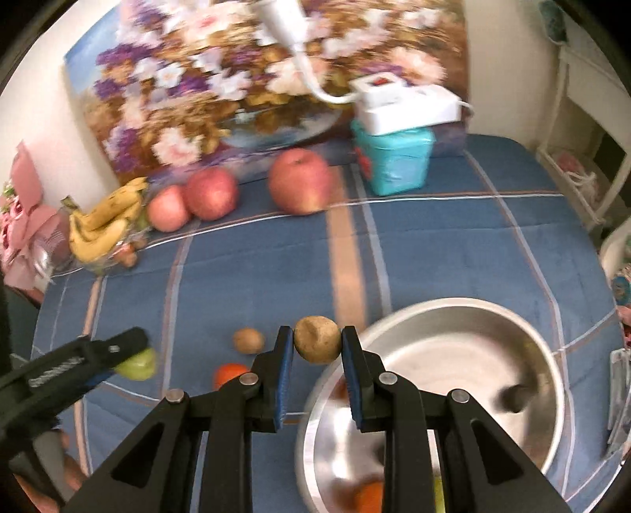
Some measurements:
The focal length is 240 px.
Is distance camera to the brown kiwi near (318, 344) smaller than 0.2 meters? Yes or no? yes
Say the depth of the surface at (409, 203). ~262 millimeters
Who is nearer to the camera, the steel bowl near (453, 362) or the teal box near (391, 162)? the steel bowl
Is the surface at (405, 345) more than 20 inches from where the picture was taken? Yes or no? no
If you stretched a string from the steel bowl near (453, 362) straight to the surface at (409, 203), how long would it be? ~181 millimeters
